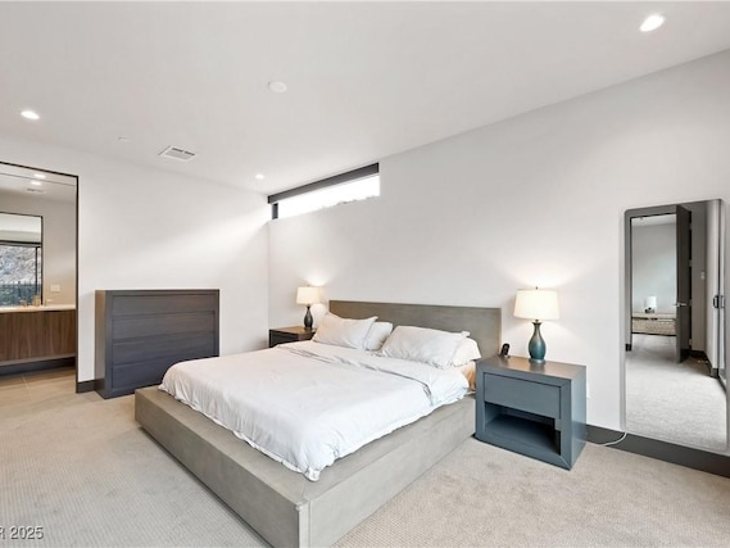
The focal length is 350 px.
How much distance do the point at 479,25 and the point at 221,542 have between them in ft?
10.4

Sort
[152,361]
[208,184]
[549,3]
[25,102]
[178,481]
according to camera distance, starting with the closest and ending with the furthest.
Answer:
[549,3], [178,481], [25,102], [152,361], [208,184]

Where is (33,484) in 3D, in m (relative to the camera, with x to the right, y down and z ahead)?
(-2.09, 1.34, 2.32)

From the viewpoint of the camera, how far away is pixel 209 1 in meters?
1.96

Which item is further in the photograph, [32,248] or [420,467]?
[32,248]

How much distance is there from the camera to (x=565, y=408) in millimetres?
2365

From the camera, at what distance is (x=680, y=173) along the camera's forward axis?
241 cm

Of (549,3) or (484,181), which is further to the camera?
(484,181)

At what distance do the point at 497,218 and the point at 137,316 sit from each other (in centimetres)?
417

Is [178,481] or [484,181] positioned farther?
[484,181]

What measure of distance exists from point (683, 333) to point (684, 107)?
5.36 feet

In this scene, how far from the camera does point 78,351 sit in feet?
14.1

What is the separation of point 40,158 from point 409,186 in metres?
4.11

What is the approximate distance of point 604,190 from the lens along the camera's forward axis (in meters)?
2.71

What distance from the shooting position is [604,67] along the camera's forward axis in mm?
2443

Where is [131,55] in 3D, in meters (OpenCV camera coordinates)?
(-1.57, -1.47, 2.44)

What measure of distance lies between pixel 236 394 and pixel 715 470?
10.5ft

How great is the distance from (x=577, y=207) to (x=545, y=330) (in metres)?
1.08

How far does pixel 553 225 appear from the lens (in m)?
2.97

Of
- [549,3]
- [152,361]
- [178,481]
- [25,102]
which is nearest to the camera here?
[549,3]

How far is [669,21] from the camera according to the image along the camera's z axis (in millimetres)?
2005

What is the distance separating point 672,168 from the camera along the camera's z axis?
96.0 inches

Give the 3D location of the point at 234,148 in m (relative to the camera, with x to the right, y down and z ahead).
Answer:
(-1.48, -1.43, 4.06)
